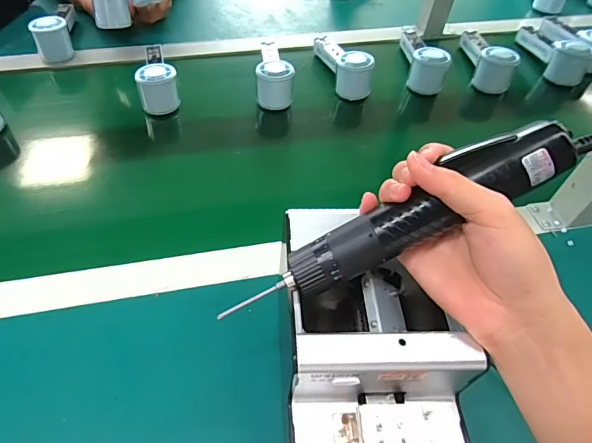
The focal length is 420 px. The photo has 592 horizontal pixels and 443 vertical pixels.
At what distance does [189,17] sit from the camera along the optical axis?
78.6 centimetres

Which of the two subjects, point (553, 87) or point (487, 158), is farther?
point (553, 87)

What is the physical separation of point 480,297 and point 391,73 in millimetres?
623

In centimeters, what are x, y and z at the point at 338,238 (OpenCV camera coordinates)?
(2.8, 1.0, 29.2)

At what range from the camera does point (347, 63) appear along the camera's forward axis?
63.4 centimetres

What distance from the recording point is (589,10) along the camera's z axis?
0.921 m

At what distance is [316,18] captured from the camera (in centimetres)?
82.4

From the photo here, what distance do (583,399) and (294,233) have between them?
0.664ft

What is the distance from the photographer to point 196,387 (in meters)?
0.406

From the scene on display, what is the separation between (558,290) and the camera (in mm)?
270

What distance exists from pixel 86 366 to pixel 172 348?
82 mm

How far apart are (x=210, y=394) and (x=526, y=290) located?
0.280 m

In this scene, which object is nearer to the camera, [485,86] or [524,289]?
[524,289]

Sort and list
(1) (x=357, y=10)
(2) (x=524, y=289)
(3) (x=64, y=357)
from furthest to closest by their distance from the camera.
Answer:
1. (1) (x=357, y=10)
2. (3) (x=64, y=357)
3. (2) (x=524, y=289)

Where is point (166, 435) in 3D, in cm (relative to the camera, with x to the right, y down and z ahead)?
(-11.1, 17.9, 38.2)

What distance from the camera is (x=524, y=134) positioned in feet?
0.914

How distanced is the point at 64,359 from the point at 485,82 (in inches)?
27.83

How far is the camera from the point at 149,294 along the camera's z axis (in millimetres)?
457

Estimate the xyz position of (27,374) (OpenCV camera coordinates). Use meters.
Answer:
(-0.251, 0.141, 0.405)

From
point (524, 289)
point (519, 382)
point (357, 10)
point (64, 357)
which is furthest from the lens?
point (357, 10)

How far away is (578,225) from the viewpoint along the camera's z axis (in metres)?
0.549

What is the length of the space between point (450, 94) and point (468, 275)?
1.909 ft

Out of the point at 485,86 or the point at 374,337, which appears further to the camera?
the point at 485,86
